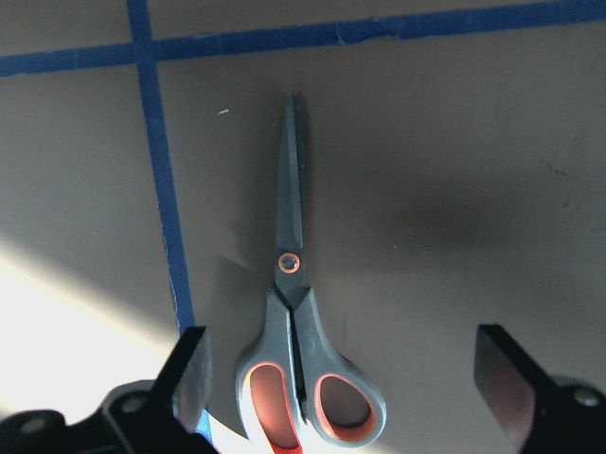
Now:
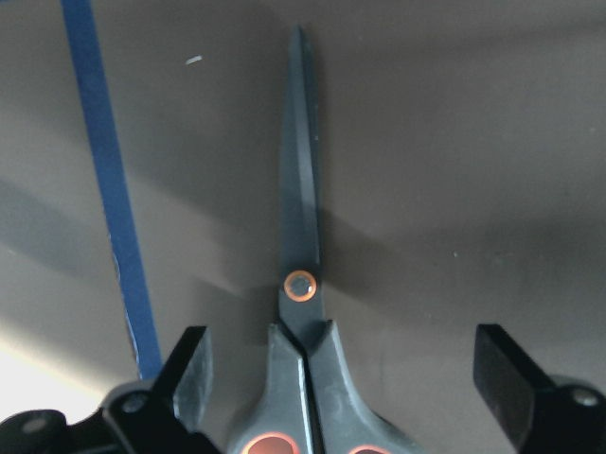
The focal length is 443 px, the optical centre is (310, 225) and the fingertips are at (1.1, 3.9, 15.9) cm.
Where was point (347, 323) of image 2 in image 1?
[321, 288]
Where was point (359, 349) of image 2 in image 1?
[329, 308]
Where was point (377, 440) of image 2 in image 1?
[339, 370]
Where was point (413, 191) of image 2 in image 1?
[367, 203]
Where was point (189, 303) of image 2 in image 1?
[213, 272]
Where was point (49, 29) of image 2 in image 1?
[128, 86]
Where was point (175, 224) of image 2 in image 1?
[206, 218]
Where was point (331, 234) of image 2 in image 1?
[312, 227]
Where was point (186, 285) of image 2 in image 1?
[212, 260]
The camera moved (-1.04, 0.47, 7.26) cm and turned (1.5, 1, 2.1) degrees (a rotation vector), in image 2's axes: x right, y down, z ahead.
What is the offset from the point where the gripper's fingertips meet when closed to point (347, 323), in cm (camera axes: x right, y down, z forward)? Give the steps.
Match in image 1: (321, 288)
Lens distortion: small
With the camera's turn undone = (321, 288) rotated by (-1.5, -1, -2.1) degrees = (316, 300)
Parallax in x = 316 - 347 = -31 px
Pixels from centre = 316 - 310 = 6 px
Depth = (focal length * move right - pixels from centre * move ahead) / parallax = (443 * (-1.04) - 6 * 7.26) / (-31) = (-460.72 - 43.56) / (-31) = -504.28 / (-31) = 16.3 cm
Right of the camera = (x - centre x) * depth / focal length = (347 - 310) * 16.3 / 443 = 1.4 cm
Down from the camera = (y - centre y) * depth / focal length = (323 - 225) * 16.3 / 443 = 3.6 cm
From the fingertips = (right, down, depth) - fingertips = (1.4, 3.6, 16.3) - (1.1, 3.9, 15.9) = (0.3, -0.3, 0.4) cm
Between the fingers? yes
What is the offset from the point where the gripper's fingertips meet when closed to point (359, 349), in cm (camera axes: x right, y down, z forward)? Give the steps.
Match in image 1: (329, 308)
Lens distortion: small
With the camera's turn undone = (329, 308) rotated by (-1.5, -1, -2.1) degrees = (325, 319)
Parallax in x = 325 - 359 = -34 px
Pixels from centre = 325 - 310 = 15 px
Depth = (focal length * move right - pixels from centre * move ahead) / parallax = (443 * (-1.04) - 15 * 7.26) / (-34) = (-460.72 - 108.9) / (-34) = -569.62 / (-34) = 16.8 cm
Right of the camera = (x - centre x) * depth / focal length = (359 - 310) * 16.8 / 443 = 1.9 cm
Down from the camera = (y - centre y) * depth / focal length = (349 - 225) * 16.8 / 443 = 4.7 cm
From the fingertips = (right, down, depth) - fingertips = (1.9, 4.7, 16.8) - (1.1, 3.9, 15.9) = (0.8, 0.8, 0.9) cm
Between the fingers? maybe
